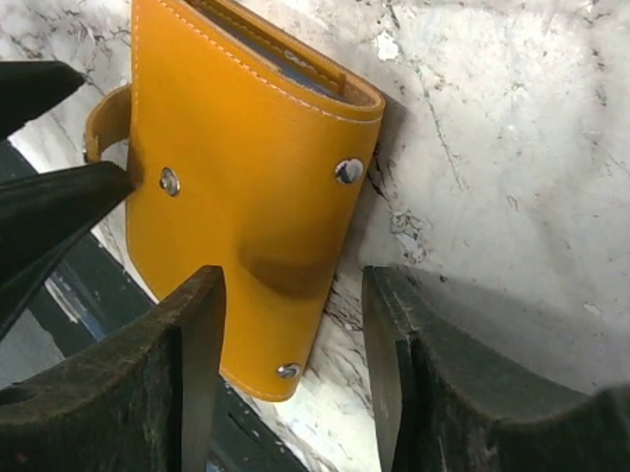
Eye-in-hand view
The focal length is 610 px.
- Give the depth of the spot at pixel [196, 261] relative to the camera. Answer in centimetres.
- In this image, the depth of the spot at pixel [196, 261] is roughly 17.9 centimetres.
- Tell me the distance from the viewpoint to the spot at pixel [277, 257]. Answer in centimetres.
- The spot at pixel [277, 257] lies at roughly 15.2 centimetres from the camera.
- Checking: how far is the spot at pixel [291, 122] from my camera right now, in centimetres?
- From where the picture was taken, the spot at pixel [291, 122] is about 12.8 centimetres away.
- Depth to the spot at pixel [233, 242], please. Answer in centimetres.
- The spot at pixel [233, 242] lies at roughly 15.9 centimetres from the camera.
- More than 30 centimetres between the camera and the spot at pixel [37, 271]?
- no
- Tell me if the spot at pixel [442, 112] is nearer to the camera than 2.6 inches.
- no
